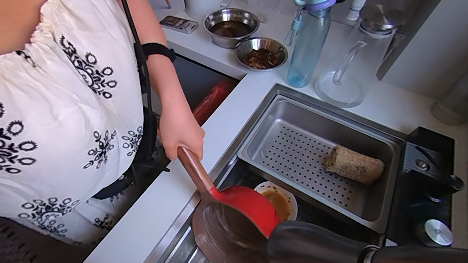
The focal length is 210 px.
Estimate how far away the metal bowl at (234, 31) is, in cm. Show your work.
Opposite edges: (202, 24), (259, 24)
Actual size ≈ 20.7 cm
Size in the image = 259 − 202 = 57 px
Distance = focal length × actual size ÷ size in the image = 210 × 20.7 ÷ 57 = 76.3 cm
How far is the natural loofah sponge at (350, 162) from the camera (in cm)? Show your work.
Opposite edges: (328, 156), (381, 175)
Actual size ≈ 15.4 cm
Size in the image = √((381 − 328)² + (175 − 156)²) = 56 px
Distance = focal length × actual size ÷ size in the image = 210 × 15.4 ÷ 56 = 57.8 cm
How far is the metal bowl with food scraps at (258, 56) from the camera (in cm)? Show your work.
Opposite edges: (235, 53), (288, 53)
Actual size ≈ 17.3 cm
Size in the image = 288 − 235 = 53 px
Distance = focal length × actual size ÷ size in the image = 210 × 17.3 ÷ 53 = 68.5 cm
